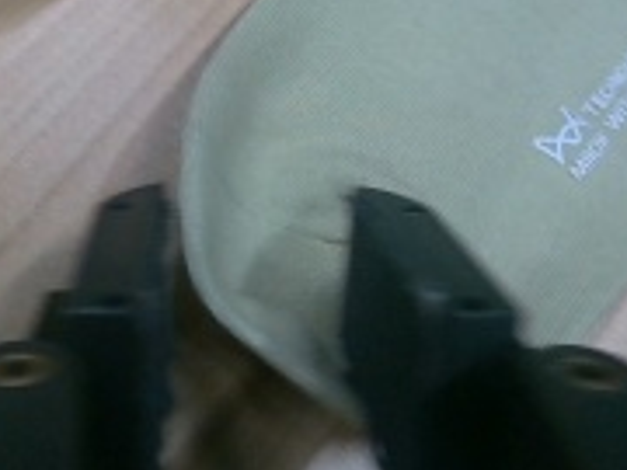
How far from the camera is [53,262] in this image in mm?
107

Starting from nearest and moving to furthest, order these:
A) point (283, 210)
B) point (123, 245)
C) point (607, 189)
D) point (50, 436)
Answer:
point (50, 436)
point (123, 245)
point (283, 210)
point (607, 189)

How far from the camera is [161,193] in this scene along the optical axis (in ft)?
0.309

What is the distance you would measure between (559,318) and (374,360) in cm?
3.6

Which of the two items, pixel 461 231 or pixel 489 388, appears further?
pixel 461 231

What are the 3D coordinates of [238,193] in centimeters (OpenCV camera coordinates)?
(-1.0, -0.6, 10.2)

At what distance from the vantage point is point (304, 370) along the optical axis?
102 mm

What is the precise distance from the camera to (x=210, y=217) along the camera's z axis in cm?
9.8

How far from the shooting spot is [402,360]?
3.15 inches

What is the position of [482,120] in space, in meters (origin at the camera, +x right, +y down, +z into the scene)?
(0.026, -0.018, 0.124)

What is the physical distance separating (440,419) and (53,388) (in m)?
0.038

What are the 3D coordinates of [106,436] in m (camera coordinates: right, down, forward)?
(-0.021, 0.020, 0.073)

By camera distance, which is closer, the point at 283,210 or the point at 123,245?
the point at 123,245

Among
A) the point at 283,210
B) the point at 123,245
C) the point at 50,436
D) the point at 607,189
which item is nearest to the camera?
the point at 50,436

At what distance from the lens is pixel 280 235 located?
10.2cm

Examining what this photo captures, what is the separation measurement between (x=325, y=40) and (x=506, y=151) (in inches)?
1.29

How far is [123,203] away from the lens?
9.2cm

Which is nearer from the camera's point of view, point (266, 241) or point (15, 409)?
point (15, 409)

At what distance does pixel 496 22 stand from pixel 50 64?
0.081 metres

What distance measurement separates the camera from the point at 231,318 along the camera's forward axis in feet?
0.307

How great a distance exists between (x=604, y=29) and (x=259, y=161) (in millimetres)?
83

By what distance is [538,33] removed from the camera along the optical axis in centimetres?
14.8

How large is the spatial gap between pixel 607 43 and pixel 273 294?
3.58 inches
